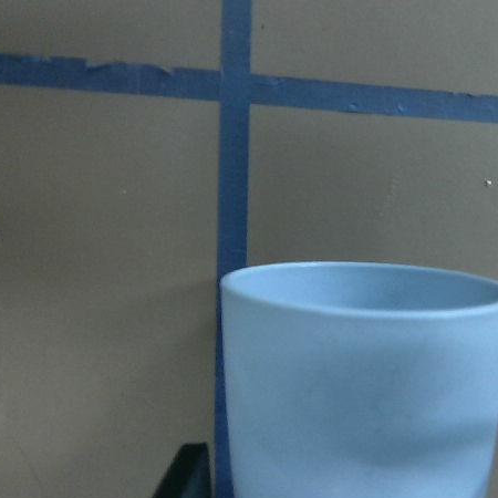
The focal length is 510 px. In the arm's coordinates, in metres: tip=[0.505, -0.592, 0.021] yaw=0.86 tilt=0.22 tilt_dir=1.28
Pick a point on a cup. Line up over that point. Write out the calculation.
Cup: pixel (364, 370)
Where the gripper would land: (362, 452)
Error right in the picture: about -0.003 m
Error up in the picture: about 0.030 m
Picture right, in the arm's axes = (cos(yaw), sin(yaw)) = (cos(0.86), sin(0.86)) = (0.652, 0.758)
Picture up, in the arm's axes = (-sin(yaw), cos(yaw)) = (-0.758, 0.652)
Move = error right * picture right + error up * picture up = -0.003 * (0.652, 0.758) + 0.030 * (-0.758, 0.652) = (-0.025, 0.017) m
New position = tip + move = (0.505, -0.592) + (-0.025, 0.017) = (0.480, -0.575) m
Distance to move = sqrt((-0.025)^2 + 0.017^2) = 0.030 m
Lined up to begin with (within 0.02 m)? 0.030 >= 0.02, so no
